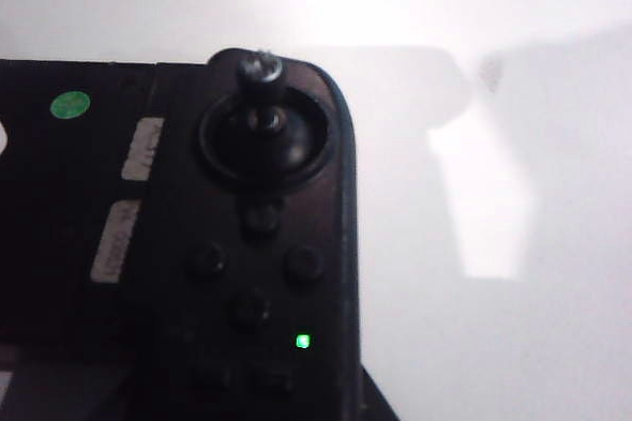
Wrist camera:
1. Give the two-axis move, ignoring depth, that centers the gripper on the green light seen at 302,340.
right: 0.010 m / up: 0.016 m
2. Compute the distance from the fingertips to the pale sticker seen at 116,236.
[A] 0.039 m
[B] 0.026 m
A
